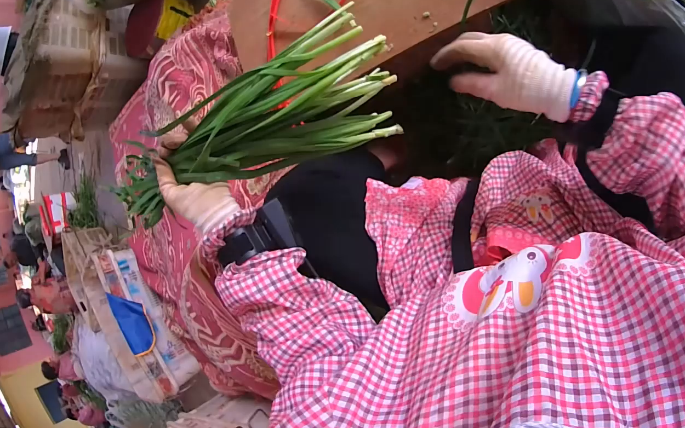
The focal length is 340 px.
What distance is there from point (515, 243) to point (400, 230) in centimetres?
16.8

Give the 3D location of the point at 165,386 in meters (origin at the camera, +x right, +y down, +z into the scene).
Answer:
(-0.735, 0.716, 1.110)

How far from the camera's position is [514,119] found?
58.5 cm

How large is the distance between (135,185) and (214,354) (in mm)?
458

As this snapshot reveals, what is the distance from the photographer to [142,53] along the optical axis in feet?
3.648

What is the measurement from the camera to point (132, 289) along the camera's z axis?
3.998 ft

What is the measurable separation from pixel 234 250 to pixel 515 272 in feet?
1.009

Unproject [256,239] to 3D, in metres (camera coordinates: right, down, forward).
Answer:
(-0.103, 0.031, 0.393)

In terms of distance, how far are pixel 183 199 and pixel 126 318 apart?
3.540 feet

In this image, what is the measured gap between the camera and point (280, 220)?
395 mm

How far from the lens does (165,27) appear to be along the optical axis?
1.086m

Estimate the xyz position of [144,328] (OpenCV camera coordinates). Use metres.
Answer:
(-0.818, 0.480, 1.149)

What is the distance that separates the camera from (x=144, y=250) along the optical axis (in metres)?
1.191

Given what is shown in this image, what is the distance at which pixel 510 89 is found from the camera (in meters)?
0.271

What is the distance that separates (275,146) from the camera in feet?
1.258

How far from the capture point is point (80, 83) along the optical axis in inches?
42.98
